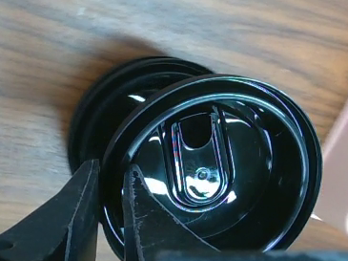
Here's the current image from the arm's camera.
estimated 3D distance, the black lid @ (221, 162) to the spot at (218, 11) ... 3.4 in
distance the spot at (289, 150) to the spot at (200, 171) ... 1.5 in
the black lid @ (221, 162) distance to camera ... 6.4 in
